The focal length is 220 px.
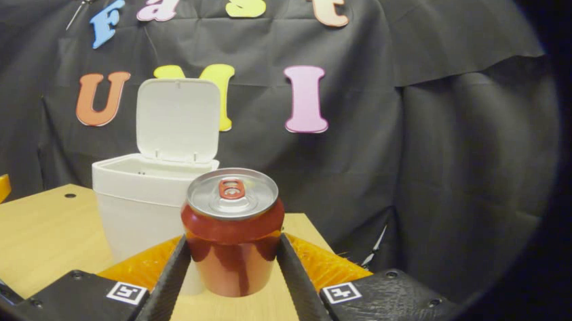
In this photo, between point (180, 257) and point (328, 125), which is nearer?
point (180, 257)

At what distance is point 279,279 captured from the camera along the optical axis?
0.445 m

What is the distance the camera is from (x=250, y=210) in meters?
0.109

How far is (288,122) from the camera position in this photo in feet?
2.689

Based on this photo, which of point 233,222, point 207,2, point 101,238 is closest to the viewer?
point 233,222

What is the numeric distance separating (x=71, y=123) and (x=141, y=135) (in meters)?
0.764

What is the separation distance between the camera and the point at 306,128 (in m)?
0.818

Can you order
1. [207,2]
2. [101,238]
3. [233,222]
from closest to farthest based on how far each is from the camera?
[233,222] → [101,238] → [207,2]

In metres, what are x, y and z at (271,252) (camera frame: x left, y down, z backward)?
(0.006, 0.067, -0.126)

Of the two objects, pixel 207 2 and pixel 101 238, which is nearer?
pixel 101 238

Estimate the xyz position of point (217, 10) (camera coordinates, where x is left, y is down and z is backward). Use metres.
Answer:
(0.277, -0.807, -0.751)

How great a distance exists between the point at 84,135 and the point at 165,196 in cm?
89.8

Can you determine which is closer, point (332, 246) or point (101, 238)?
point (101, 238)

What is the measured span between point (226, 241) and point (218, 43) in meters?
0.956

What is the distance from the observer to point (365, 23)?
0.777 meters

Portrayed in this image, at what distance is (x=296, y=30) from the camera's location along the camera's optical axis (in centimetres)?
79.8

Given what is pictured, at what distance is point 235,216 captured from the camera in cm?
10.2

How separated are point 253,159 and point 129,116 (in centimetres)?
59.3

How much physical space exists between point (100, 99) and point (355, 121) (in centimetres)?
116.5

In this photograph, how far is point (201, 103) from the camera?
1.367 ft

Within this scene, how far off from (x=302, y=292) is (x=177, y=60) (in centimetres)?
99.1

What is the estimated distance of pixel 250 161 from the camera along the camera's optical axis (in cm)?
83.4

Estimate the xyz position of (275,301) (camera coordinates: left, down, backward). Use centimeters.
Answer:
(-0.2, 33.3, -36.1)
